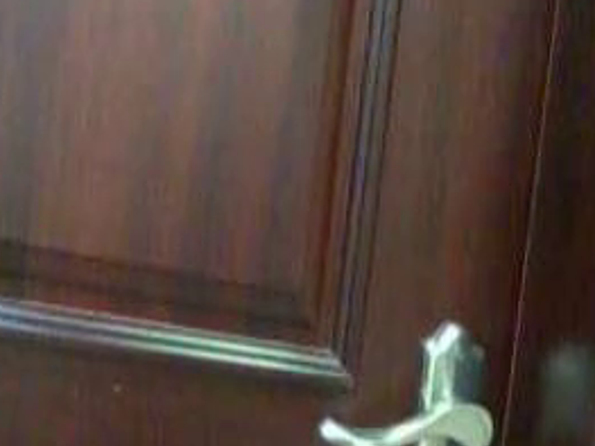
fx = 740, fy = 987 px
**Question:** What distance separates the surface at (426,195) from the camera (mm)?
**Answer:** 519 mm

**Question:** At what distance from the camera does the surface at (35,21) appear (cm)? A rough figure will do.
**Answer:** 46 cm

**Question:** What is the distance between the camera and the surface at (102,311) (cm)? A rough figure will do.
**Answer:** 47 cm

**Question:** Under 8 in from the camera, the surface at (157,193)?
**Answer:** No

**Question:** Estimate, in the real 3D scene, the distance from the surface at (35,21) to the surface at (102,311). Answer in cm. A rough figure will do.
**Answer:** 14 cm

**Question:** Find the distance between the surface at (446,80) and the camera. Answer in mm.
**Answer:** 524 mm

